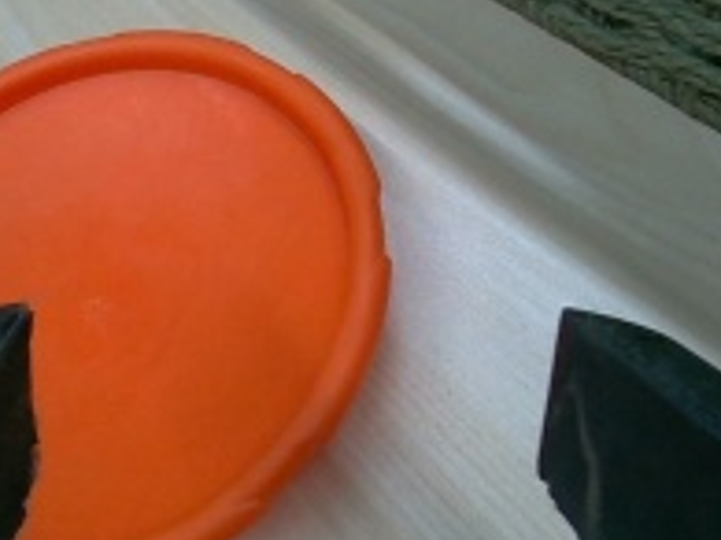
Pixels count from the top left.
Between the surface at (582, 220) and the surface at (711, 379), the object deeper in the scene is the surface at (582, 220).
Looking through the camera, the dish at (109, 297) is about twenty centimetres away.
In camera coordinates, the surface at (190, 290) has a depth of nineteen centimetres.
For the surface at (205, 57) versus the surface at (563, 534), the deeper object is the surface at (205, 57).
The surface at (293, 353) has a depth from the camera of eighteen centimetres.
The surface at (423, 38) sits twenty-three centimetres from the camera.
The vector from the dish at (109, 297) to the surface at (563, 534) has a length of twelve centimetres.
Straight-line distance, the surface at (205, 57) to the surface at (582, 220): ten centimetres.
